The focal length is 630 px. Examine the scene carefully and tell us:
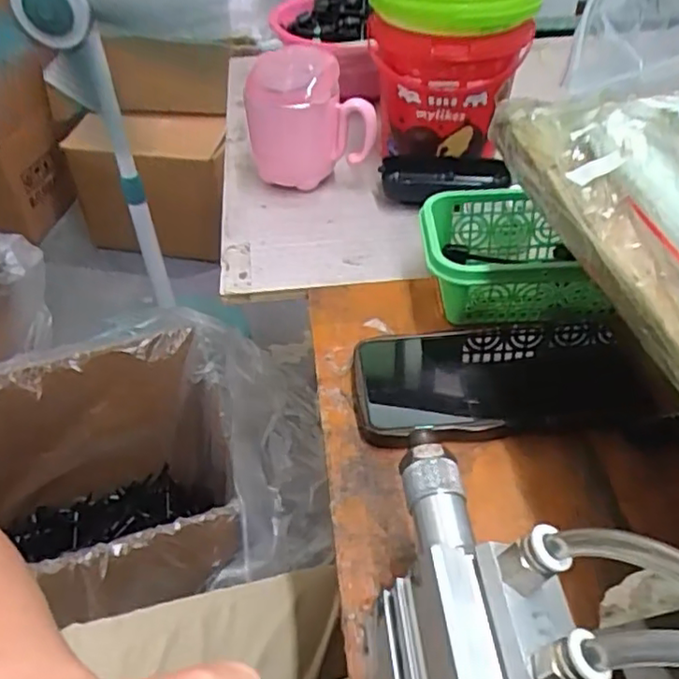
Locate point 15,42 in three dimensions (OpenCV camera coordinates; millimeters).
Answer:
(-690, -632, 1331)

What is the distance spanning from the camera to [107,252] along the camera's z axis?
5.683ft

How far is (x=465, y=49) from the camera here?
1.514 feet

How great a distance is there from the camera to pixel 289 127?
0.524 meters

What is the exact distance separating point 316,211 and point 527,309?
0.692ft

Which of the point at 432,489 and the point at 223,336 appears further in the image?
the point at 223,336

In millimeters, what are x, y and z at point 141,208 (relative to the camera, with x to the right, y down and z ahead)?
(-377, -251, 1192)

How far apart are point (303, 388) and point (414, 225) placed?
1.188ft

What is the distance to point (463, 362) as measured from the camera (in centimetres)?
42.2

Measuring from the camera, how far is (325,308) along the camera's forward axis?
44.4 cm

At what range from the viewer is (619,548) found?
17.4 cm

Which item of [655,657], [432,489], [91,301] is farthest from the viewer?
[91,301]

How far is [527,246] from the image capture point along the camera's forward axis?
0.452m

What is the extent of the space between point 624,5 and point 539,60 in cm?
28.0

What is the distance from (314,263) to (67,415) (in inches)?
20.80

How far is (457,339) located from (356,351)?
66mm

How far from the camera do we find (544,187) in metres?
0.304

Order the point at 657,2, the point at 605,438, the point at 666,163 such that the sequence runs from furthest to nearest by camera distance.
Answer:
the point at 657,2, the point at 605,438, the point at 666,163

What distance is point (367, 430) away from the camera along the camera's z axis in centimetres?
34.9

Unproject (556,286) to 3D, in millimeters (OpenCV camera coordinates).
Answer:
(135, -33, 389)

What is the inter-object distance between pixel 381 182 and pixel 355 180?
2.4 centimetres

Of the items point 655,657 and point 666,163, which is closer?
point 655,657
